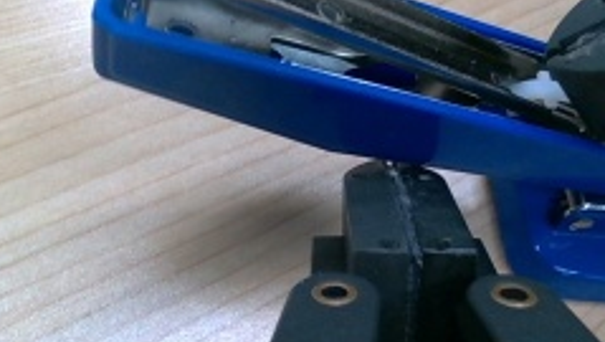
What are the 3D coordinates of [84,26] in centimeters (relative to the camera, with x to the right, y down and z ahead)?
(-5.6, -3.7, 14.7)

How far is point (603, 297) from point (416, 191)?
67mm

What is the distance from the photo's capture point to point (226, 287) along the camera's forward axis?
0.367 feet

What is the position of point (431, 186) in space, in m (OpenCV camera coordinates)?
(0.019, 0.002, 0.079)

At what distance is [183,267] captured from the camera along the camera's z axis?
11.4cm

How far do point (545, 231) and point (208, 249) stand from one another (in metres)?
0.072

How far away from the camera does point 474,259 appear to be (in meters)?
0.060

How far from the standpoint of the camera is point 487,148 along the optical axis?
0.090 metres

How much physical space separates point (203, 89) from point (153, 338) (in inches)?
2.12

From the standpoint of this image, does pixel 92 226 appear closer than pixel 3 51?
Yes

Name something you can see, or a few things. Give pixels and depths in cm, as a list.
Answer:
- blue stapler (327, 97): 7.6 cm

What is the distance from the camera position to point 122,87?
0.137 meters

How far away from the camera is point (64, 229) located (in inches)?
4.55

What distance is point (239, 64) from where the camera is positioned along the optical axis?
0.236ft

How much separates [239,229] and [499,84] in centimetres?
6.1

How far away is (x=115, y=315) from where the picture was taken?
107mm

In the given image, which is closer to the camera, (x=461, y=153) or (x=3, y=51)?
(x=461, y=153)
